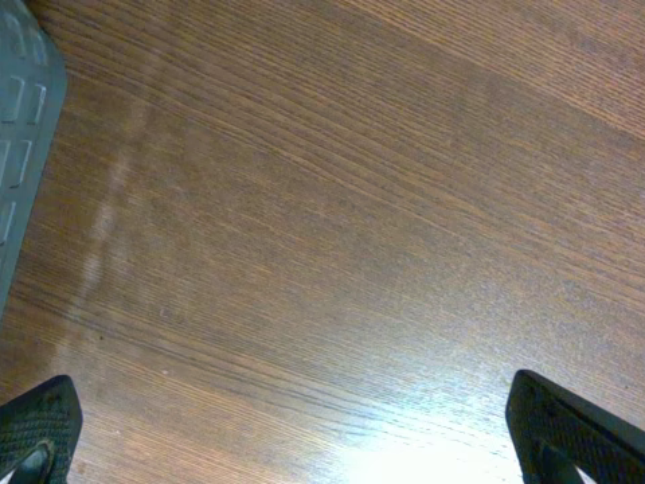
[request] Determine whether the surface at (578, 308) is located at a distance greater than 400 millimetres from the camera. Return a boolean.
[reply] False
[request] Determine whether the surface at (415, 304) is located at a distance greater than 570 millimetres from the camera. Return a boolean.
[reply] False
[request] Determine whether the surface at (407, 451) is located at a distance greater than 200 millimetres from the camera. Return a boolean.
[reply] True
[request] Determine whether the surface at (207, 100) is located at a distance greater than 400 millimetres from the camera. Return a boolean.
[reply] False
[request] Determine whether the surface at (574, 96) is located at a distance greater than 700 millimetres from the camera. Return a boolean.
[reply] False
[request] Determine whether the surface at (515, 222) is located at a distance greater than 700 millimetres from the camera. Return a boolean.
[reply] False
[request] Determine the distance from the surface at (515, 222) to the surface at (638, 163). No need to be exact. Use a full sentence.
[reply] Taking depth into account, the surface at (515, 222) and the surface at (638, 163) are 91 millimetres apart.
